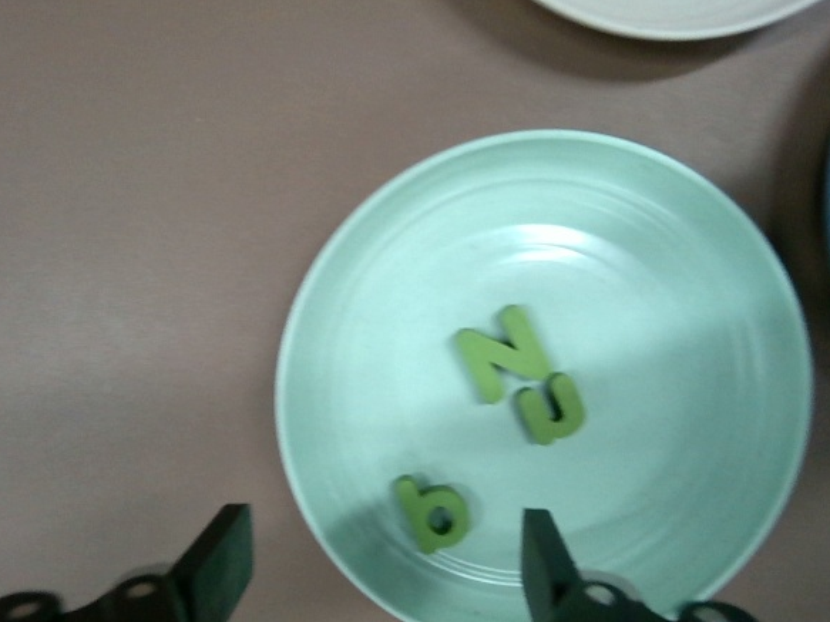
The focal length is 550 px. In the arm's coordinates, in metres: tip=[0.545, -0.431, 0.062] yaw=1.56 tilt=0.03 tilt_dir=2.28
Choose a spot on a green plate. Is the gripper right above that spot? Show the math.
Green plate: pixel (674, 313)
Spot straight below the gripper: (392, 479)
Gap right in the image: about 0.113 m
Gap up in the image: about 0.064 m
Image right, in the arm's axes = (cos(yaw), sin(yaw)) = (cos(1.56), sin(1.56)) = (0.011, 1.000)
Image up, in the arm's axes = (-sin(yaw), cos(yaw)) = (-1.000, 0.011)
Move = gap right * image right + gap up * image up = 0.113 * (0.011, 1.000) + 0.064 * (-1.000, 0.011) = (-0.063, 0.114) m
Goal = tip + move = (0.545, -0.431) + (-0.063, 0.114) = (0.482, -0.317) m
Distance to move = sqrt((-0.063)^2 + 0.114^2) = 0.130 m
Lined up (within 0.02 m)? 0.130 >= 0.02, so no
